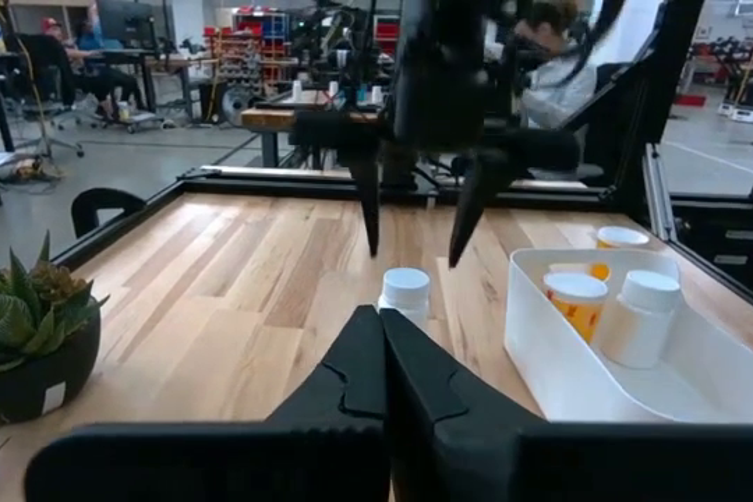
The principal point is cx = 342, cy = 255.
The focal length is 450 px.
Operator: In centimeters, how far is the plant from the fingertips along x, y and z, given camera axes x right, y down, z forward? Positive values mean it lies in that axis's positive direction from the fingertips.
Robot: (-20.0, 1.5, 14.6)
